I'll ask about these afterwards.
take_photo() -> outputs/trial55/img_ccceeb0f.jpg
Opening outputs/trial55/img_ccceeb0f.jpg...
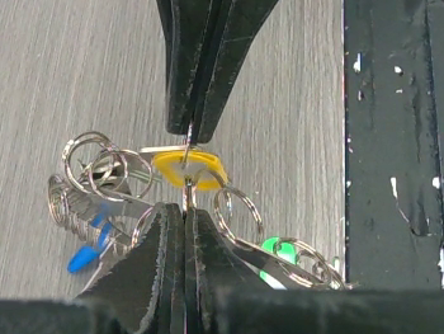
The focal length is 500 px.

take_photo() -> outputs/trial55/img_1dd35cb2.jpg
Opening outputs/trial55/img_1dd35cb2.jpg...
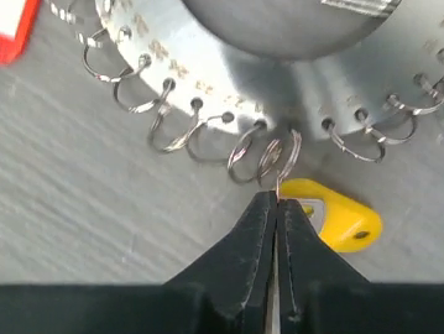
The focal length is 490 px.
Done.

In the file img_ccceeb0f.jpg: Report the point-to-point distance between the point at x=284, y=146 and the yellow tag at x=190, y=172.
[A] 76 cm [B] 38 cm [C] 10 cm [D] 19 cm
D
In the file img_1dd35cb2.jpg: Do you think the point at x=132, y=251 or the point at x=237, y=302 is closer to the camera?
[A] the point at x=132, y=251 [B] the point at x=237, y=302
B
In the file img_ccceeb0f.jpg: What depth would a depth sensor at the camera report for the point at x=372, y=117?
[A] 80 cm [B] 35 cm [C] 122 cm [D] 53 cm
B
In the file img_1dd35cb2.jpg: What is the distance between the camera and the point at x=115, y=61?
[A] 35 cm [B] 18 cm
B
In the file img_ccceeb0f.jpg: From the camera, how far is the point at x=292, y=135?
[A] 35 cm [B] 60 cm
A
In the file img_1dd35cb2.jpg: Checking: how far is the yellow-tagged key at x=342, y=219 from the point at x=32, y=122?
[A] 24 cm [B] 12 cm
B
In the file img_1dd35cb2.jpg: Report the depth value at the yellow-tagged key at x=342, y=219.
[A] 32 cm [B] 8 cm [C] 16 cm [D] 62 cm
C
